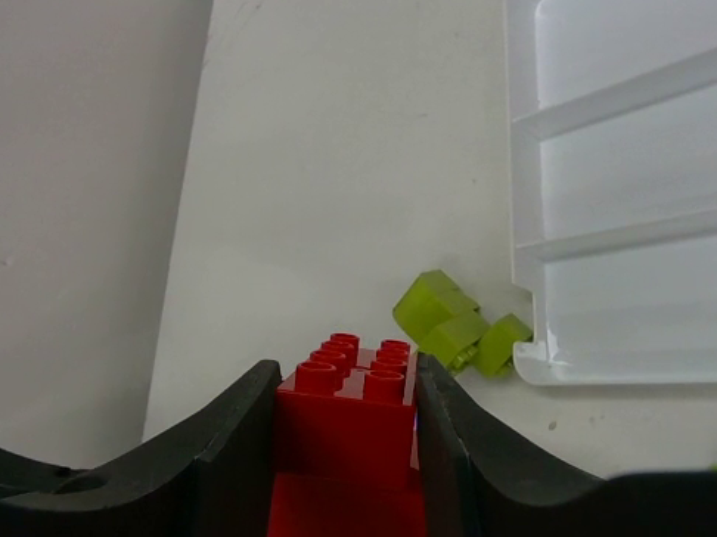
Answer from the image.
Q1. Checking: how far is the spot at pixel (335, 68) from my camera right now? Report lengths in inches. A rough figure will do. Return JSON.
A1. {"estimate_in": 22}

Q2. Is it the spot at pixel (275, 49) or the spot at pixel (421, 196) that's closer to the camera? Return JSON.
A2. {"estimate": "spot at pixel (421, 196)"}

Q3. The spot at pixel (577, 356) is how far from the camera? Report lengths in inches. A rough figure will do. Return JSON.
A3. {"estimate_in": 13}

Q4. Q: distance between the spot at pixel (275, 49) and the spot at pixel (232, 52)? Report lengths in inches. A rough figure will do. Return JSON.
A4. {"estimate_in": 4}

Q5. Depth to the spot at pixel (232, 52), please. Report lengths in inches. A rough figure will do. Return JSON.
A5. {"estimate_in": 28}

